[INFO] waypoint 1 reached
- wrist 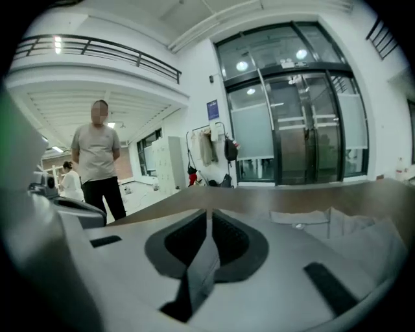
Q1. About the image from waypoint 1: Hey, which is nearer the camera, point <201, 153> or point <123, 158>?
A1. point <201, 153>

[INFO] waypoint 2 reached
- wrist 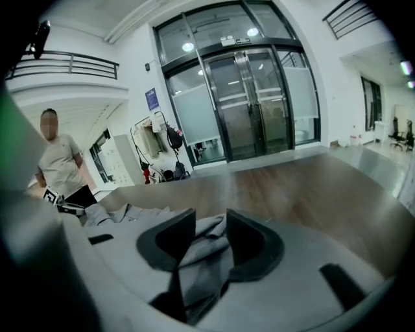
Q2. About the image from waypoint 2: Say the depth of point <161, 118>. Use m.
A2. 1.87 meters

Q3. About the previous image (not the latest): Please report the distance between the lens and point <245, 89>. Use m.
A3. 1.96 meters

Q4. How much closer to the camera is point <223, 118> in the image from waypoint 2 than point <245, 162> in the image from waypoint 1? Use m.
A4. 0.36 meters

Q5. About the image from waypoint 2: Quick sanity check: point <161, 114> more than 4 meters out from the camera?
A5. no

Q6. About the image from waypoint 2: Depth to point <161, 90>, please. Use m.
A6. 1.66 meters

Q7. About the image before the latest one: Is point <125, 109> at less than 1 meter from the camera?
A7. no

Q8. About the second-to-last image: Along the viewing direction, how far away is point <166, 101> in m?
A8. 2.03 meters

